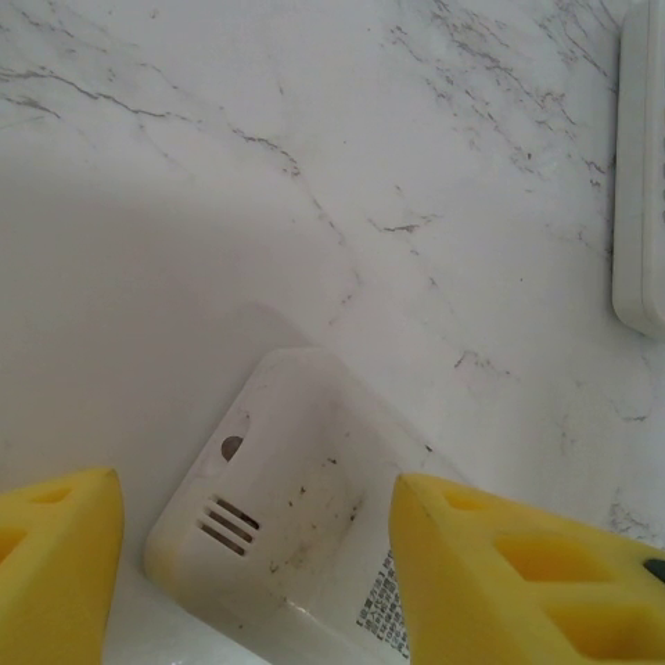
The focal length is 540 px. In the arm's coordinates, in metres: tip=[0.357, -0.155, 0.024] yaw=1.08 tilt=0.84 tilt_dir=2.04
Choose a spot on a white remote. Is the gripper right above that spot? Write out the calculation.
White remote: pixel (647, 222)
Where the gripper would land: (258, 499)
Error right in the image ≈ 0.154 m
Error up in the image ≈ 0.080 m
Image right, in the arm's axes = (cos(yaw), sin(yaw)) = (cos(1.08), sin(1.08)) = (0.471, 0.882)
Image up, in the arm's axes = (-sin(yaw), cos(yaw)) = (-0.882, 0.471)
Move = error right × image right + error up × image up = 0.154 × (0.471, 0.882) + 0.080 × (-0.882, 0.471) = (0.002, 0.174) m
Goal = tip + move = (0.357, -0.155) + (0.002, 0.174) = (0.359, 0.019) m
Distance to move = √(0.002² + 0.174²) = 0.174 m
Lined up (within 0.02 m)? 0.174 ≥ 0.02, so no
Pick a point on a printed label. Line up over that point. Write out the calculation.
Printed label: pixel (380, 610)
Where the gripper would land: (258, 499)
Error right in the image ≈ 0.025 m
Error up in the image ≈ -0.022 m
Image right, in the arm's axes = (cos(yaw), sin(yaw)) = (cos(1.08), sin(1.08)) = (0.471, 0.882)
Image up, in the arm's axes = (-sin(yaw), cos(yaw)) = (-0.882, 0.471)
Move = error right × image right + error up × image up = 0.025 × (0.471, 0.882) + (-0.022) × (-0.882, 0.471) = (0.031, 0.012) m
Goal = tip + move = (0.357, -0.155) + (0.031, 0.012) = (0.388, -0.143) m
Distance to move = √(0.031² + 0.012²) = 0.033 m
Lined up to begin with (within 0.02 m)? 0.033 ≥ 0.02, so no
